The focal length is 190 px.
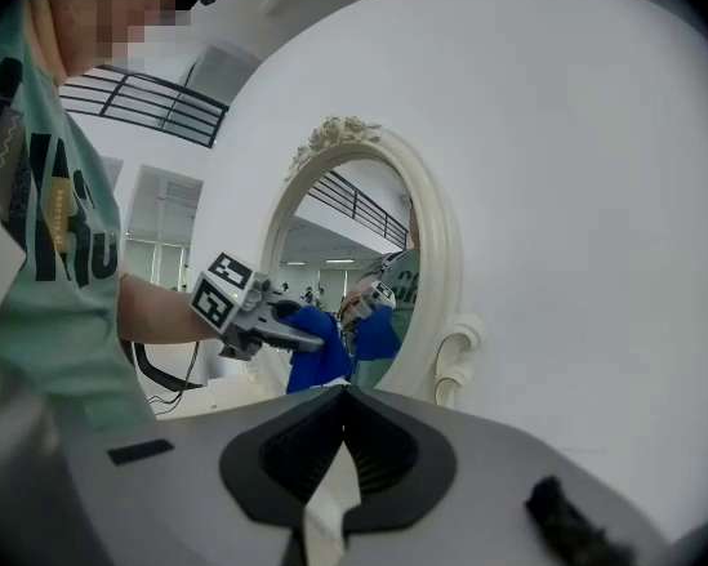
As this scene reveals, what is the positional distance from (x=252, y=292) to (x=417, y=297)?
0.231 m

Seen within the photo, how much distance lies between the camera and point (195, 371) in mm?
691

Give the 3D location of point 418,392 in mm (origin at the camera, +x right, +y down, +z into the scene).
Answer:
(94, 156, 250)

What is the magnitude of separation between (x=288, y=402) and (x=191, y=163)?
9.806 ft

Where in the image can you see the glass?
(366, 245)

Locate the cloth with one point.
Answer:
[311, 351]

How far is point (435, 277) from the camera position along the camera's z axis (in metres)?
0.245

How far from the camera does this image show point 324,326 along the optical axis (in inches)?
10.48

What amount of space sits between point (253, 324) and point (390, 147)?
355 mm

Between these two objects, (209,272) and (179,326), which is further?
(179,326)

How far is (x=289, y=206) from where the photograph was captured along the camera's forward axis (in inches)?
20.71

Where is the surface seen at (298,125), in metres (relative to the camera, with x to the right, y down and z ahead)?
(-0.183, -0.544, 0.552)

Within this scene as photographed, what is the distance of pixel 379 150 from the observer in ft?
1.039

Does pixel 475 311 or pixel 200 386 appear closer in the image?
pixel 475 311

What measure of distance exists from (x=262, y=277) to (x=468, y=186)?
33.2 cm

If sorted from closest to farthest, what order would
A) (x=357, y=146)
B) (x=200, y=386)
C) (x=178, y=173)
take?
(x=357, y=146) < (x=200, y=386) < (x=178, y=173)

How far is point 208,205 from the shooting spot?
1.388 meters

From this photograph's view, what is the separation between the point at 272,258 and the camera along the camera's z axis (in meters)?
0.558

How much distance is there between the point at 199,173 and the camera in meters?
1.824
